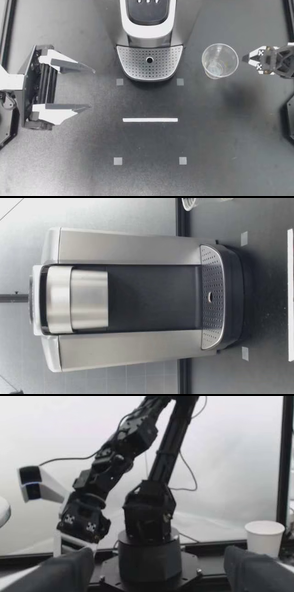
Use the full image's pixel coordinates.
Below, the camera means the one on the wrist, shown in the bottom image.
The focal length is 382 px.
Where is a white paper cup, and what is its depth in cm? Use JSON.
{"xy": [265, 536], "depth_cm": 72.8}
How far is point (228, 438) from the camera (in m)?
0.88
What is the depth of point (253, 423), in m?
0.84
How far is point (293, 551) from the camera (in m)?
0.83
